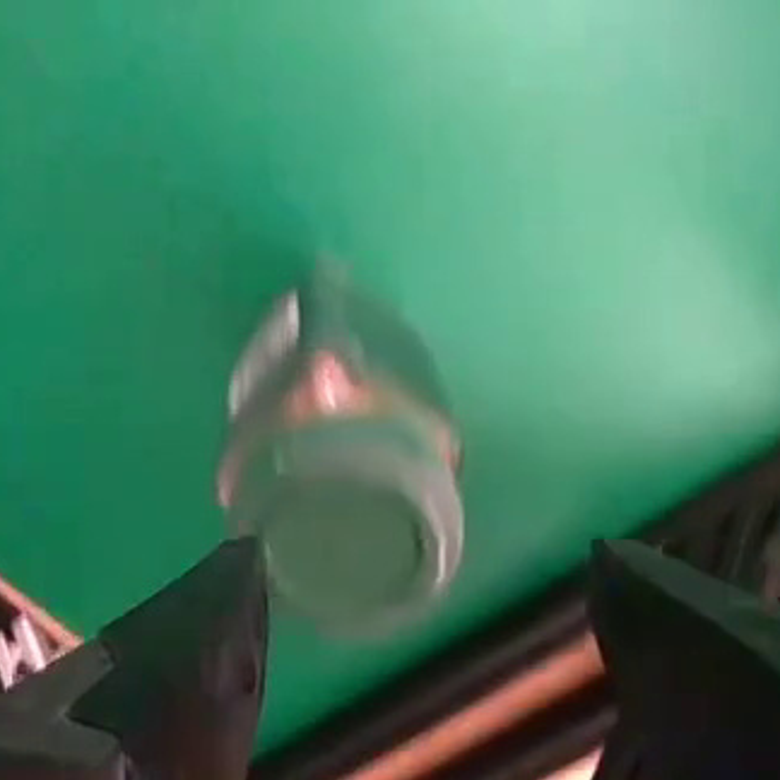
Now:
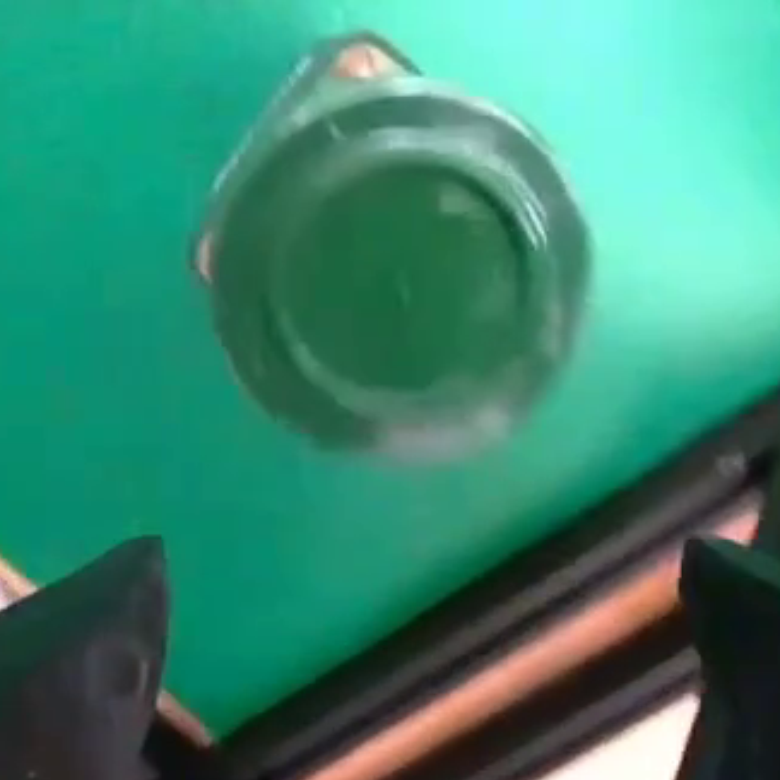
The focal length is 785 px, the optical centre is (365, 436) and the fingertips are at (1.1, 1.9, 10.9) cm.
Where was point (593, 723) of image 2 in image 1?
[544, 759]
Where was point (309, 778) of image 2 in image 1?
out of view
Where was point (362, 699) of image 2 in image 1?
[356, 738]
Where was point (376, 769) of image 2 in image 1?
out of view
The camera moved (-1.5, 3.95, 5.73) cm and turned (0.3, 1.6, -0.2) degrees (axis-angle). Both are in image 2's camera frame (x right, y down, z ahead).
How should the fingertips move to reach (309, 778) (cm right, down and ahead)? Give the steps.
Same point in image 1: out of view, so can't triangulate
Depth by eye ≈ 31.4 cm
Right of the camera = (x - centre x) * depth / focal length = (309 - 365) * 31.4 / 785 = -2.2 cm
Down from the camera = (y - centre y) * depth / focal length = (778 - 436) * 31.4 / 785 = 13.7 cm
Offset = (right, down, depth) - fingertips = (-2.2, 13.7, 31.4) - (1.1, 1.9, 10.9) = (-3.3, 11.8, 20.5) cm
Is that point where the fingertips would close? no
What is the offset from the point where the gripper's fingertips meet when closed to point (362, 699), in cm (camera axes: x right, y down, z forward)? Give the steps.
Same point in image 1: (356, 738)
Lens distortion: small
Without the rotation = (356, 738) rotated by (-0.3, -1.6, 0.2) degrees = (333, 743)
Shift in y = 743 - 699 = 44 px
Pixels from centre = 743 - 436 = 307 px
Depth = (focal length * move down - pixels from centre * move ahead) / shift = (785 * 3.95 - 307 * 5.73) / 44 = (3100.75 - 1759.11) / 44 = 1341.64 / 44 = 30.5 cm
Right of the camera = (x - centre x) * depth / focal length = (362 - 365) * 30.5 / 785 = -0.1 cm
Down from the camera = (y - centre y) * depth / focal length = (699 - 436) * 30.5 / 785 = 10.2 cm
Offset = (right, down, depth) - fingertips = (-0.1, 10.2, 30.5) - (1.1, 1.9, 10.9) = (-1.2, 8.3, 19.6) cm
Is that point where the fingertips would close? no
